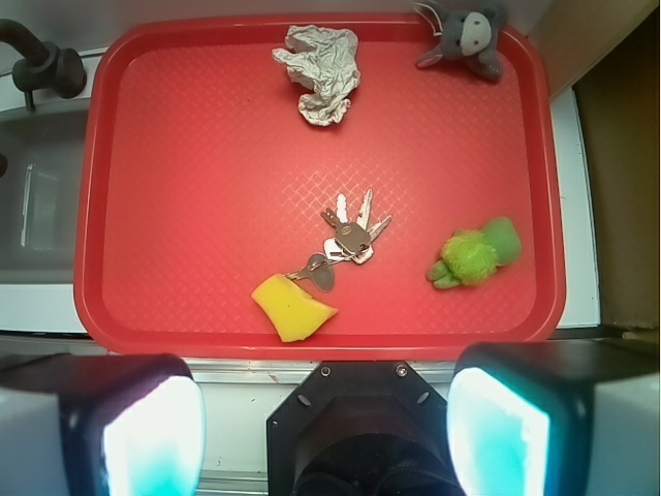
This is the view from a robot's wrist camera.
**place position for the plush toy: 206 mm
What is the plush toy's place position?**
206 mm

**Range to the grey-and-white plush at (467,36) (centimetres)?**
26.2

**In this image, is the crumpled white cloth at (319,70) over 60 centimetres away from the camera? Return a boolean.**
False

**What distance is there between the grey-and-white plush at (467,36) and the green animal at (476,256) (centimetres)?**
17.9

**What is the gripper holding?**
Nothing

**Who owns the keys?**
Can't tell from the photo

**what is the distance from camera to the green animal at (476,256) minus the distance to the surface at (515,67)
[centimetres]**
-4.7

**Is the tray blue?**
No, it's red

